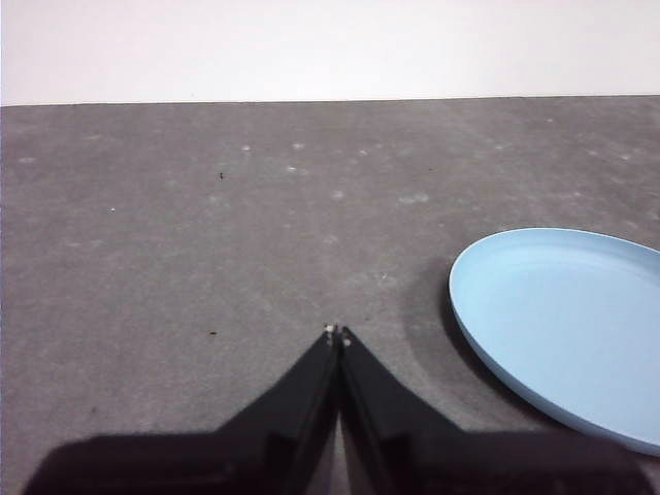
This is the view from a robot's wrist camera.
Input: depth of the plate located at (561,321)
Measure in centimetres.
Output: 31.7 cm
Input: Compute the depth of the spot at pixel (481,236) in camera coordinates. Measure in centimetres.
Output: 41.9 cm
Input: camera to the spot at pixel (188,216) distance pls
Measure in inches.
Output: 16.7 in
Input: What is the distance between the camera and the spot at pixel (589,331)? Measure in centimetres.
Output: 30.9 cm
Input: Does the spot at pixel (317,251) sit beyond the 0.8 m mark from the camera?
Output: no
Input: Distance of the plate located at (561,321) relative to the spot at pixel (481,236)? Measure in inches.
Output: 4.7 in
